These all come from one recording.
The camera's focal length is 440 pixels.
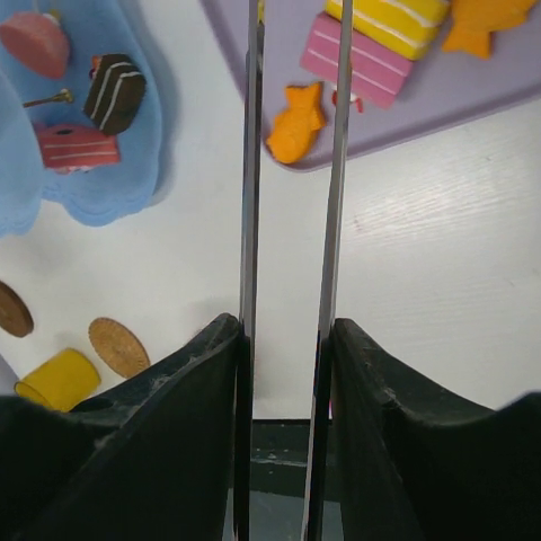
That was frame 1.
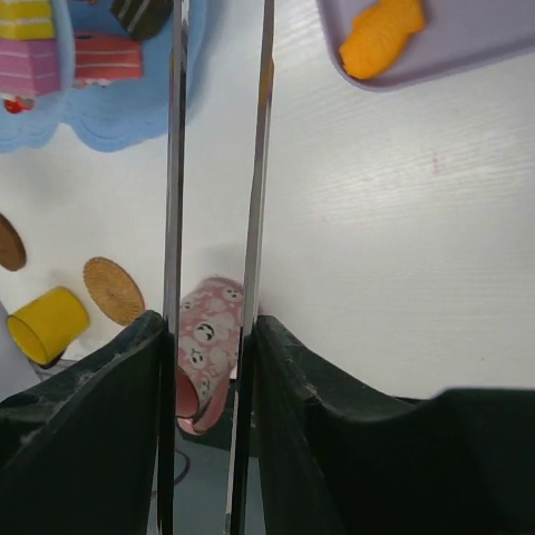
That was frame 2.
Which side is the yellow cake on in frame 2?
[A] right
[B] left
B
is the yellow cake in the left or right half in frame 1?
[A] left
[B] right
B
